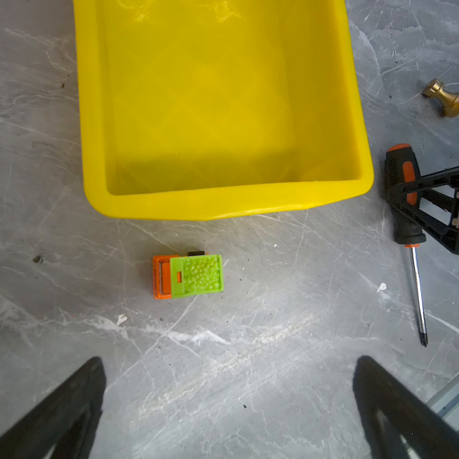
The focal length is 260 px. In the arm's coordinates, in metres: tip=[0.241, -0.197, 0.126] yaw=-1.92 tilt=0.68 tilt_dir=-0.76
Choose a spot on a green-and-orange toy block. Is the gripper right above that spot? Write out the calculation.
Green-and-orange toy block: pixel (186, 275)
Spot straight below the gripper: (185, 316)
Error right in the image ≈ -0.005 m
Error up in the image ≈ 0.030 m
Image right, in the arm's axes = (cos(yaw), sin(yaw)) = (cos(-1.92), sin(-1.92)) = (-0.342, -0.940)
Image up, in the arm's axes = (-sin(yaw), cos(yaw)) = (0.940, -0.342)
Move = error right * image right + error up * image up = -0.005 * (-0.342, -0.940) + 0.030 * (0.940, -0.342) = (0.030, -0.006) m
New position = tip + move = (0.241, -0.197) + (0.030, -0.006) = (0.271, -0.203) m
Distance to move = sqrt(0.030^2 + (-0.006)^2) = 0.031 m
Lined up (within 0.02 m)? 0.031 >= 0.02, so no
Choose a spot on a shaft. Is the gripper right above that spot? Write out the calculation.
Shaft: pixel (419, 294)
Spot straight below the gripper: (185, 316)
Error right in the image ≈ 0.249 m
Error up in the image ≈ 0.007 m
Image right, in the arm's axes = (cos(yaw), sin(yaw)) = (cos(-1.92), sin(-1.92)) = (-0.342, -0.940)
Image up, in the arm's axes = (-sin(yaw), cos(yaw)) = (0.940, -0.342)
Move = error right * image right + error up * image up = 0.249 * (-0.342, -0.940) + 0.007 * (0.940, -0.342) = (-0.079, -0.236) m
New position = tip + move = (0.241, -0.197) + (-0.079, -0.236) = (0.162, -0.433) m
Distance to move = sqrt((-0.079)^2 + (-0.236)^2) = 0.249 m
Lined up (within 0.02 m)? 0.249 >= 0.02, so no
